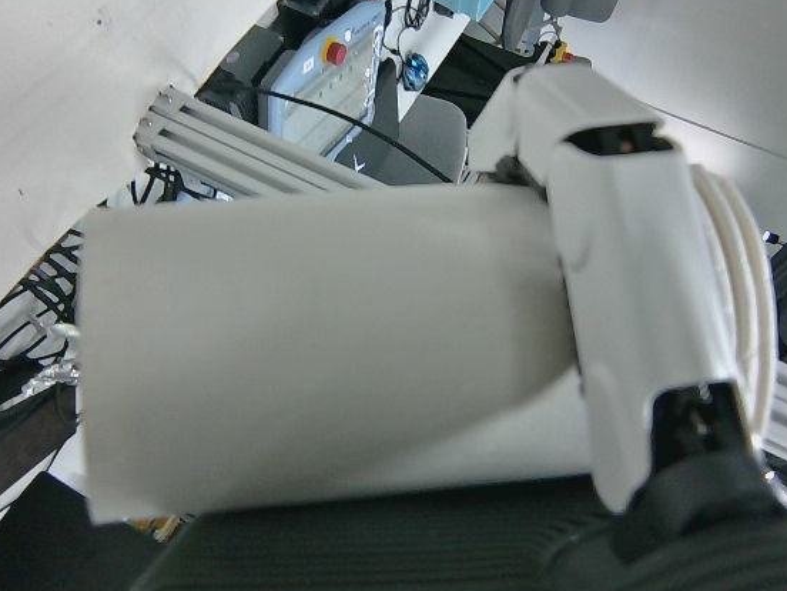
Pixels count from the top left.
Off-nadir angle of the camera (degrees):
77°
